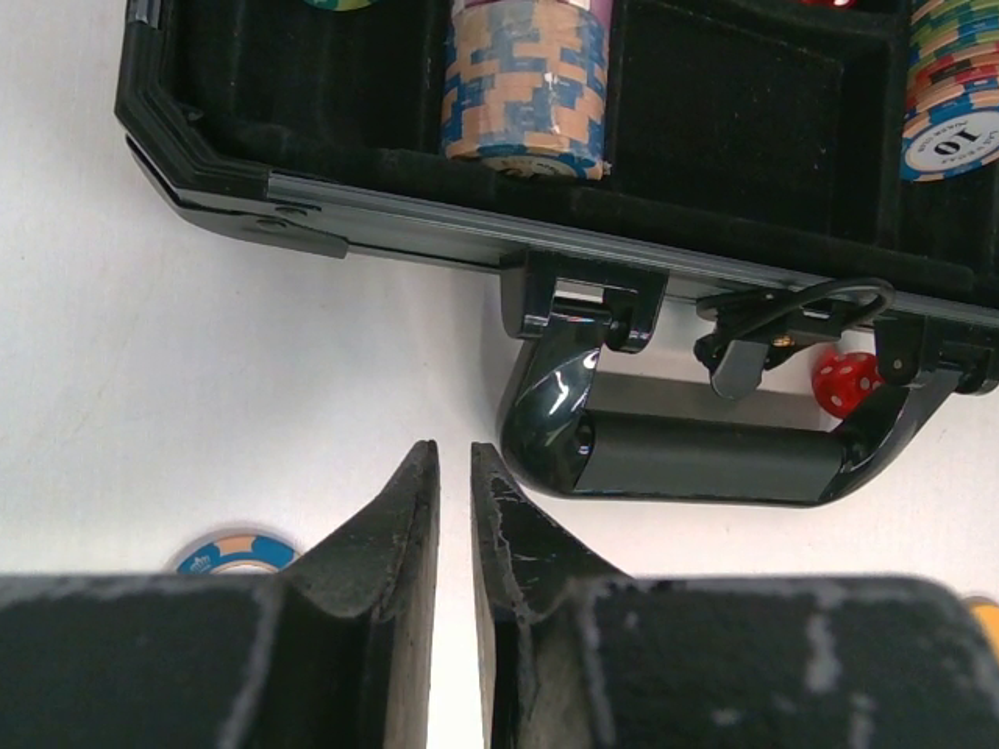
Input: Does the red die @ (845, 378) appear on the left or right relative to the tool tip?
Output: right
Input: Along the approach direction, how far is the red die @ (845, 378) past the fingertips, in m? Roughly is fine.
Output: 0.06 meters
